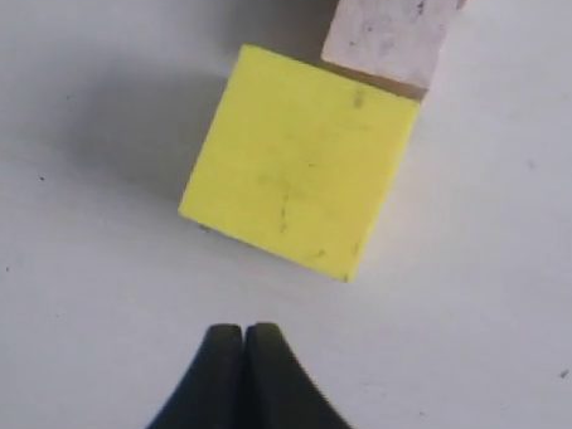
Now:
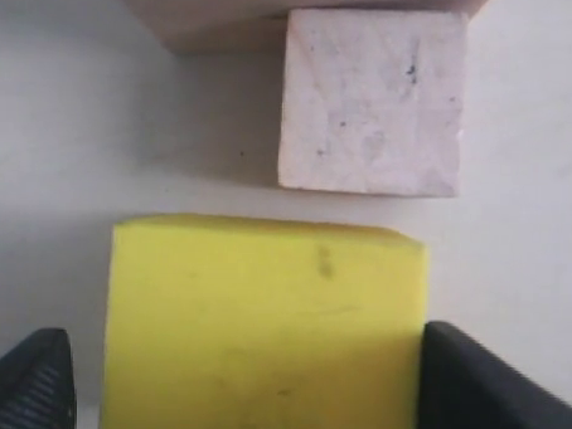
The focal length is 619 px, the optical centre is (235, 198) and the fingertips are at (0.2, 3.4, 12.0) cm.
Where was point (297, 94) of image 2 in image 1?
[347, 6]
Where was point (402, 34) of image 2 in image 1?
out of view
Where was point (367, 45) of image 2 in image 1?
out of view
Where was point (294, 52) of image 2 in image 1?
out of view
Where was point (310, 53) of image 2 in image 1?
out of view
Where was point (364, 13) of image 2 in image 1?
out of view
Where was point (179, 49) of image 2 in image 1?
out of view
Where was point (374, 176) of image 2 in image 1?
[381, 65]
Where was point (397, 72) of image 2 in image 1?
[411, 4]
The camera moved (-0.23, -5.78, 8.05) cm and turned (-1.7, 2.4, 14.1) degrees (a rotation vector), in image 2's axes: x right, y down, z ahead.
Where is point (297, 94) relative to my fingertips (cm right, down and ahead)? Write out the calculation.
Same point in image 1: (347, 6)
Lens distortion: small
With the camera's turn undone = (347, 6) rotated by (1.7, -2.4, -14.1) degrees = (269, -32)
Disparity in y = -32 - 94 = -126 px
Pixels from centre = -32 - 198 = -230 px
Depth = (focal length × move down - pixels from centre × move ahead) / disparity = (619 × (-5.78) - (-230) × 8.05) / (-126) = (-3577.82 - (-1851.5)) / (-126) = -1726.32 / (-126) = 13.7 cm
Right of the camera = (x - centre x) × depth / focal length = (297 - 235) × 13.7 / 619 = 1.4 cm
Down from the camera = (y - centre y) × depth / focal length = (94 - 198) × 13.7 / 619 = -2.3 cm
From the fingertips = (right, down, depth) - fingertips = (1.4, -2.3, 13.7) - (0.2, 3.4, 12.0) = (1.2, -5.7, 1.7) cm
Between the fingers? no
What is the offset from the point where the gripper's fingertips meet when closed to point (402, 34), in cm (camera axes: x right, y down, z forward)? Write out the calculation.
Same point in image 1: out of view, so can't triangulate
Depth ≈ 13.5 cm
Right of the camera = (x - centre x) × depth / focal length = (402 - 235) × 13.5 / 619 = 3.6 cm
Down from the camera = (y - centre y) × depth / focal length = (34 - 198) × 13.5 / 619 = -3.6 cm
From the fingertips = (right, down, depth) - fingertips = (3.6, -3.6, 13.5) - (0.2, 3.4, 12.0) = (3.4, -7.0, 1.5) cm
Between the fingers? no
